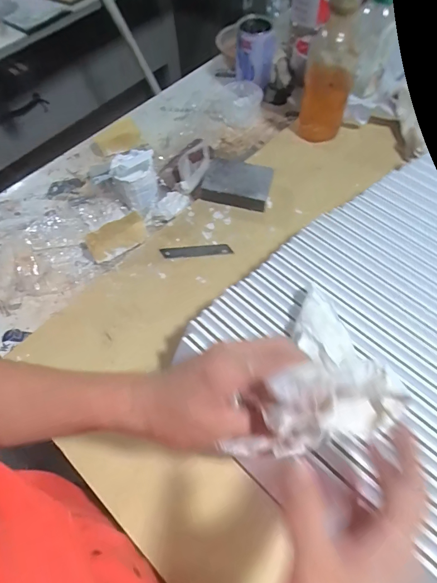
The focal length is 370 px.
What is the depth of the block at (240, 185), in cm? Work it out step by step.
Edge pixels: (203, 177), (269, 191)
True span ~ 10.2 cm
Span in pixels = sqrt((269 - 203)**2 + (191 - 177)**2) = 67 px
Distance from the camera = focal length * true span / span in pixels = 370 * 10.2 / 67 = 56.3 cm
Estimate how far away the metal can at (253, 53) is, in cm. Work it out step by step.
Edge pixels: (266, 18), (261, 89)
True span ~ 12.8 cm
Span in pixels = sqrt((266 - 261)**2 + (89 - 18)**2) = 71 px
Distance from the camera = focal length * true span / span in pixels = 370 * 12.8 / 71 = 66.7 cm
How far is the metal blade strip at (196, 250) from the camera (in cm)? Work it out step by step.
Edge pixels: (161, 254), (231, 248)
True span ~ 9.9 cm
Span in pixels = sqrt((231 - 161)**2 + (254 - 248)**2) = 70 px
Distance from the camera = focal length * true span / span in pixels = 370 * 9.9 / 70 = 52.3 cm
